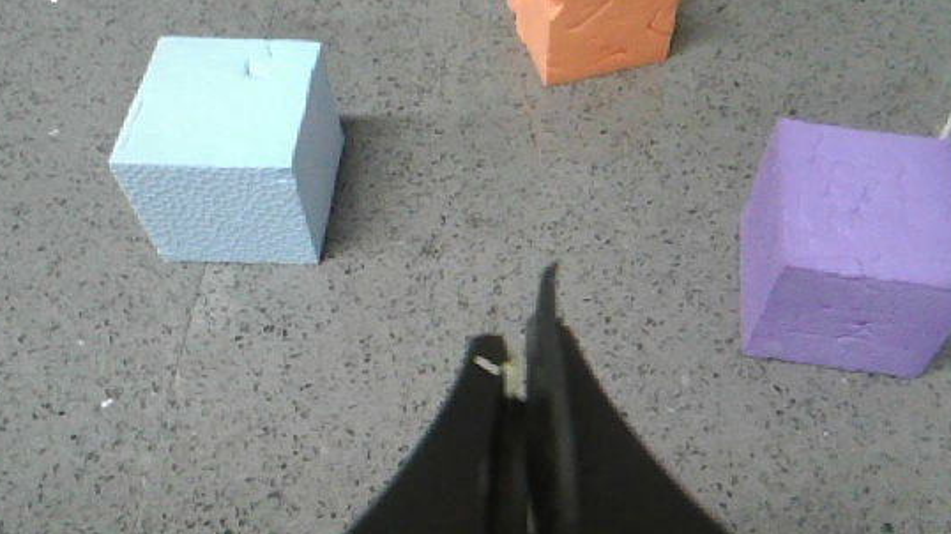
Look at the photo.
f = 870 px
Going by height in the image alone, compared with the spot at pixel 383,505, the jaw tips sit higher.
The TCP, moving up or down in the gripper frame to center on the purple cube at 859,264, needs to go 4.9 cm down.
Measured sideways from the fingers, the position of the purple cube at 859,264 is 10.0 cm right.
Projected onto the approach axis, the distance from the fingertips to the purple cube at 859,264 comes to 13.4 cm.
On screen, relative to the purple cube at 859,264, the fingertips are lower.
